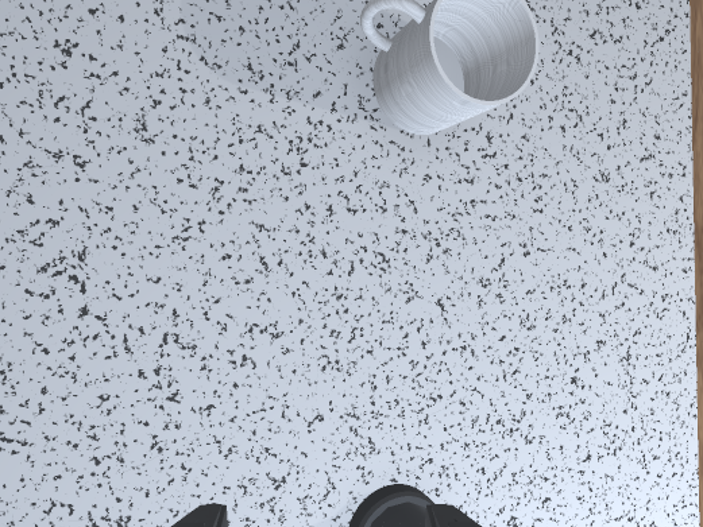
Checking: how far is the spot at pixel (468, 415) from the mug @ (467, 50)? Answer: Roughly 13.1 in.
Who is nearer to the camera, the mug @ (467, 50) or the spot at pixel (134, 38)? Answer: The spot at pixel (134, 38).
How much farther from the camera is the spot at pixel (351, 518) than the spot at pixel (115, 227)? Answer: Roughly 2.8 in.
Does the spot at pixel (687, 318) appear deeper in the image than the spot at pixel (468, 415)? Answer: Yep.
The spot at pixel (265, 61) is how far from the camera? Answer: Roughly 17.7 in.
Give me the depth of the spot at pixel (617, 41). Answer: Roughly 22.6 in.
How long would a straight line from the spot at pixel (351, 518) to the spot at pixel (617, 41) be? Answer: Roughly 21.1 in.
